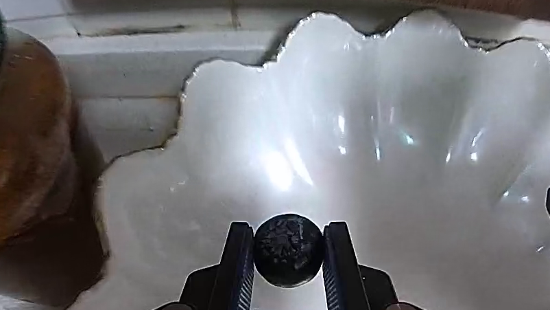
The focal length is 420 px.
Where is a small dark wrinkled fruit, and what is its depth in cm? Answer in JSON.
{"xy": [290, 247], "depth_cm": 11.4}
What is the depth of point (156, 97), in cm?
26.3
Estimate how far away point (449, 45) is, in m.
0.21
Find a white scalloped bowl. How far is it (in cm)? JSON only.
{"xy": [431, 141], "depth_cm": 22.6}
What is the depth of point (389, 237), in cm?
20.6
